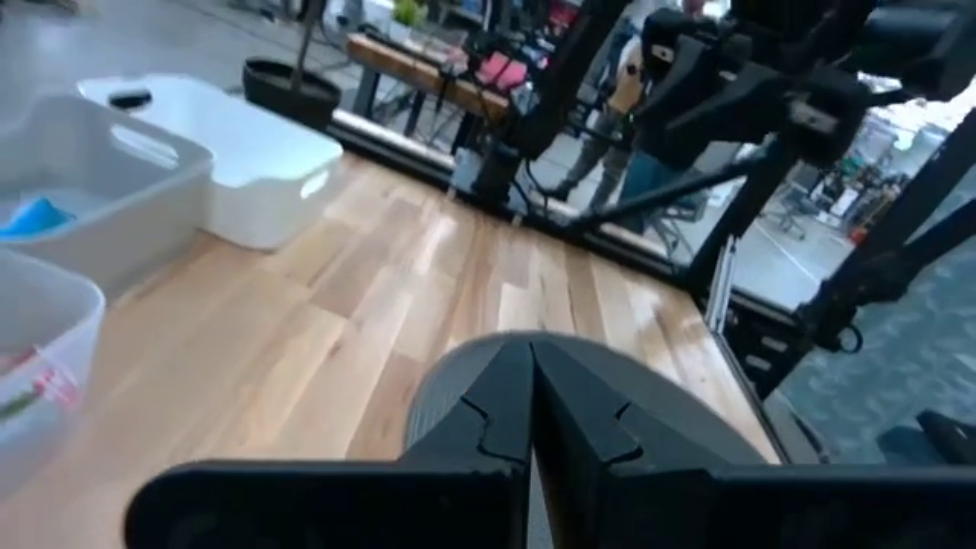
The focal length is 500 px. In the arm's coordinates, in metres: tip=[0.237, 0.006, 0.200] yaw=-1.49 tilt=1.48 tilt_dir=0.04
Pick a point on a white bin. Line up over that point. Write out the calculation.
White bin: pixel (52, 302)
Going straight down, the gripper lands: below the image
Gap right in the image ≈ -0.197 m
Gap up in the image ≈ 0.126 m
Image right, in the arm's axes = (cos(yaw), sin(yaw)) = (cos(-1.49), sin(-1.49)) = (0.081, -0.997)
Image up, in the arm's axes = (-sin(yaw), cos(yaw)) = (0.997, 0.081)
Move = gap right × image right + gap up × image up = -0.197 × (0.081, -0.997) + 0.126 × (0.997, 0.081) = (0.110, 0.207) m
Target = tip + move = (0.237, 0.006) + (0.110, 0.207) = (0.347, 0.213) m
Length of the move = √(0.110² + 0.207²) = 0.234 m
Lined up already (within 0.02 m)? 0.234 ≥ 0.02, so no
